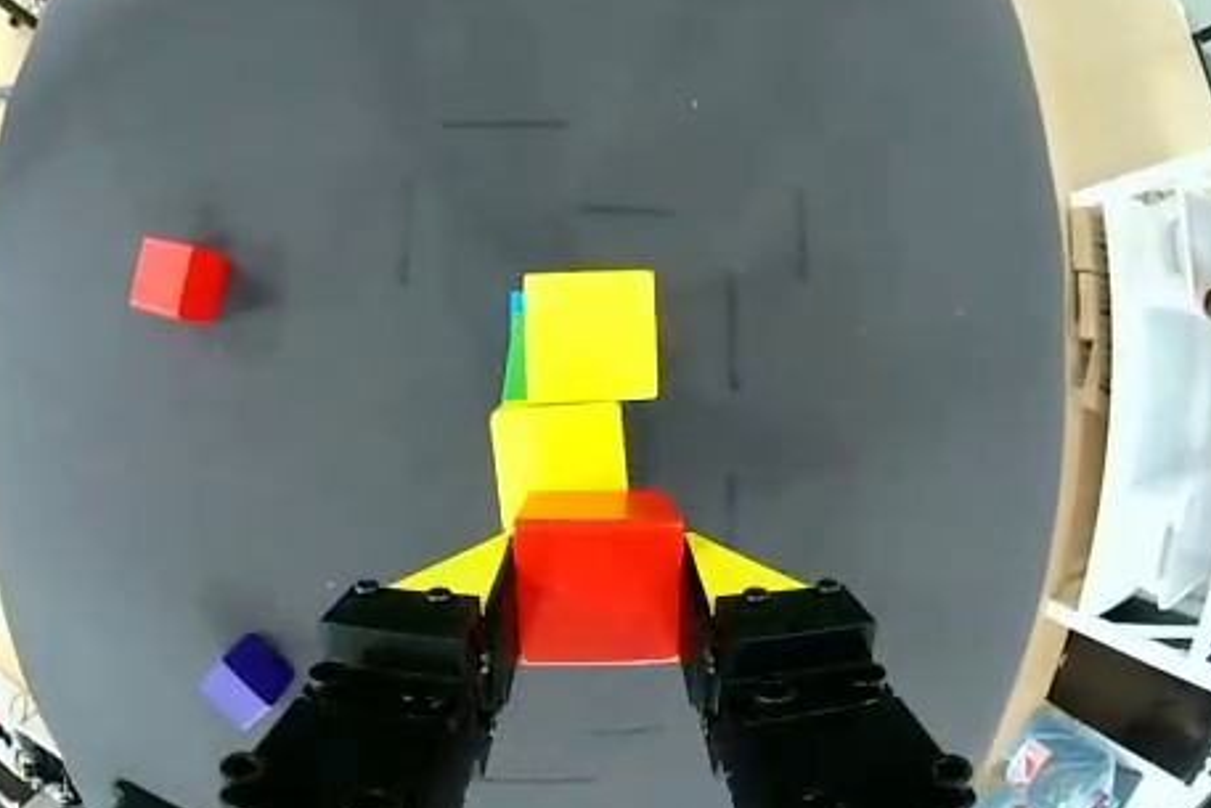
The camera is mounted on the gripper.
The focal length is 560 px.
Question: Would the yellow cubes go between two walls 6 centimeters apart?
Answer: yes

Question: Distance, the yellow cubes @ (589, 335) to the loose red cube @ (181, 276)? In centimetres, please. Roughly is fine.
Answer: 17 centimeters

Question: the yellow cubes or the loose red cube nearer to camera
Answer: the yellow cubes

